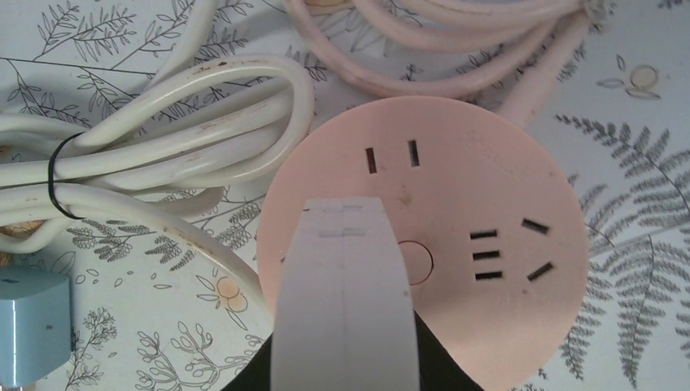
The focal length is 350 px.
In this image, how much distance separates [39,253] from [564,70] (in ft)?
0.79

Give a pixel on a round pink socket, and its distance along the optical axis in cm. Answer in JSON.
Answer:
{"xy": [456, 244], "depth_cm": 10.2}

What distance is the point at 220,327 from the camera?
0.16m

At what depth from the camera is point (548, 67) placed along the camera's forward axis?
116 millimetres

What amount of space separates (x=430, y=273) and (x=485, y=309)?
0.062 ft

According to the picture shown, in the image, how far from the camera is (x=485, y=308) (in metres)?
0.10

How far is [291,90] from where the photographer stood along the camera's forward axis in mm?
120

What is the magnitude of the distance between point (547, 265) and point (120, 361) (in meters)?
0.19

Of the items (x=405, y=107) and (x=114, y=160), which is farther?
(x=114, y=160)

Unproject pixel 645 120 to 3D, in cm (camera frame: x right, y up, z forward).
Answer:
(9.9, 2.6, 11.5)

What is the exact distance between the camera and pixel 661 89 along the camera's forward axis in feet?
0.37

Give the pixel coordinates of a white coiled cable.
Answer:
(146, 147)

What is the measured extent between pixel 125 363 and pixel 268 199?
5.15 inches

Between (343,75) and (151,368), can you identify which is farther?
(151,368)

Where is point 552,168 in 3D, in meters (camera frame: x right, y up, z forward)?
(0.057, 0.008, 0.096)

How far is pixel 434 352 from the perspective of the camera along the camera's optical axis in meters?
0.06

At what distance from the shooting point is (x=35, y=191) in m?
0.13

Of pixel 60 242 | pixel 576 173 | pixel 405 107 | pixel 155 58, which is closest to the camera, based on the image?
pixel 405 107

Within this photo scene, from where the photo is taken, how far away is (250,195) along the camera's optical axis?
14.5 cm
